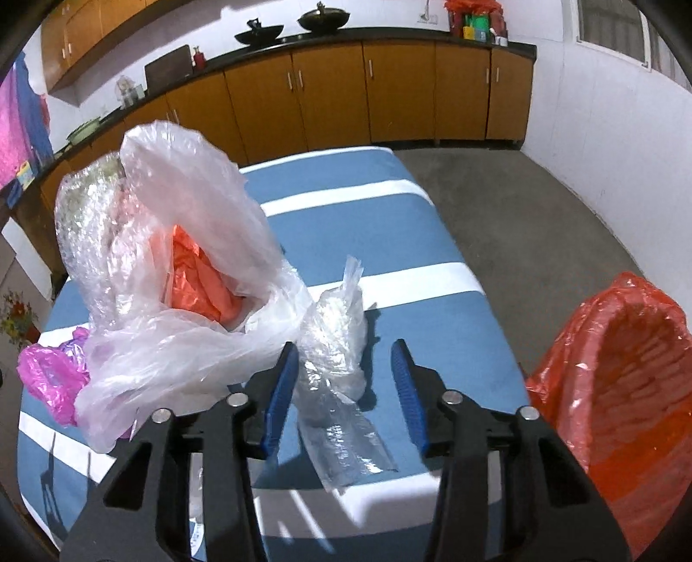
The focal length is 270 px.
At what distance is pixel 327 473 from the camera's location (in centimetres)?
10.4

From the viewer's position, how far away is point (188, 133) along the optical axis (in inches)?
4.35

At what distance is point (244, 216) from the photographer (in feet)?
0.465

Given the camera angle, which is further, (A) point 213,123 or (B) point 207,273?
(A) point 213,123

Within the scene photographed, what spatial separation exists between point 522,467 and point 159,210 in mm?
187

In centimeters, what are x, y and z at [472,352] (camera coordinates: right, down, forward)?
(7.4, 4.2, 13.9)

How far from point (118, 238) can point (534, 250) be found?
115.7cm

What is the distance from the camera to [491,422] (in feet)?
0.207

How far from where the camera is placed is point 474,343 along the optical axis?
0.466 feet

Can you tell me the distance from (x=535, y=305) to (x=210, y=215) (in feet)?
2.971

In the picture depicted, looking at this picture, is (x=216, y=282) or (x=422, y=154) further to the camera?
(x=422, y=154)

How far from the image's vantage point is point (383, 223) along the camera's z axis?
225 millimetres

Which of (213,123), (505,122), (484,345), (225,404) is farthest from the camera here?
(505,122)

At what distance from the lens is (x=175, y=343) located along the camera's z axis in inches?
3.44

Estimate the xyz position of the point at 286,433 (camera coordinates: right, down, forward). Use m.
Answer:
(-0.031, 0.079, 0.120)

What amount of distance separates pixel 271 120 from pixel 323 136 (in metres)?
0.321

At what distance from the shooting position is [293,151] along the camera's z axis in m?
1.447
